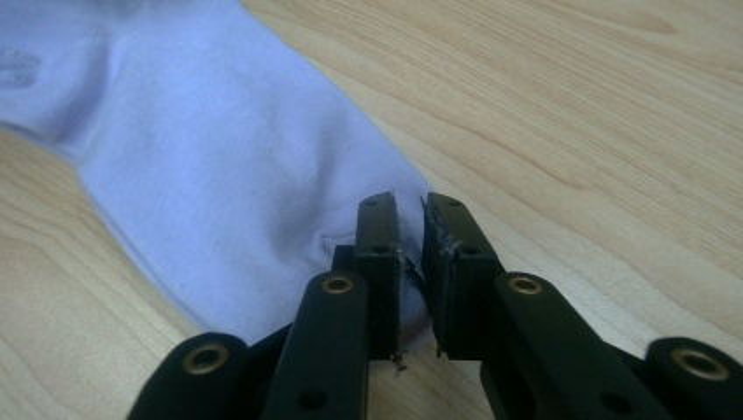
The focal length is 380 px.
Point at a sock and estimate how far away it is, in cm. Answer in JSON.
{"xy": [230, 158], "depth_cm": 10.5}
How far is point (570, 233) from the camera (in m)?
0.122
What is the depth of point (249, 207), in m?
0.098
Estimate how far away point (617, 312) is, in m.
0.113
